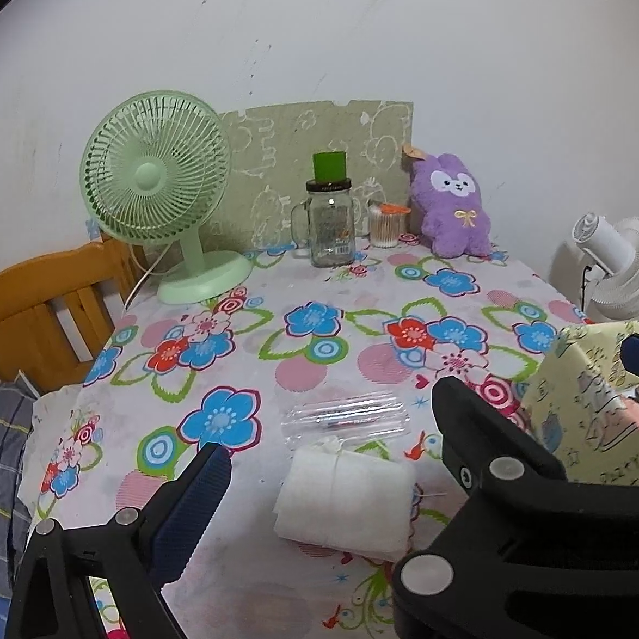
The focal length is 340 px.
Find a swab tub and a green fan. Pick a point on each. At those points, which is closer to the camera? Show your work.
Swab tub: pixel (387, 223), depth: about 56.9 cm
Green fan: pixel (159, 178), depth: about 30.8 cm
Depths: 30.8 < 56.9
Answer: green fan
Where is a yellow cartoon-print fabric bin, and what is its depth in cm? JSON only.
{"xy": [577, 401], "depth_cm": 19.6}
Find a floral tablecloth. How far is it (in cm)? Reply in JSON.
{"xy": [317, 363], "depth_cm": 34.4}
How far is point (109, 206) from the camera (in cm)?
30.9
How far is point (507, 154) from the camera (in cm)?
60.0
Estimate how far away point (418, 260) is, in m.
0.551
